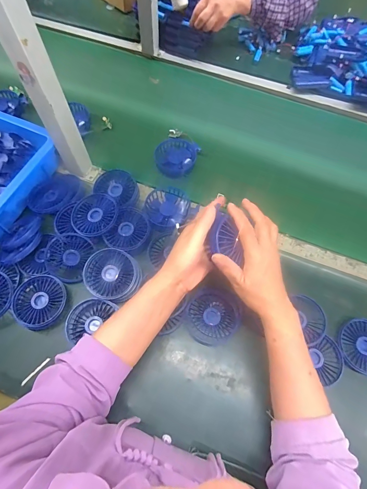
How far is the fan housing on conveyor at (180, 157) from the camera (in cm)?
64.9
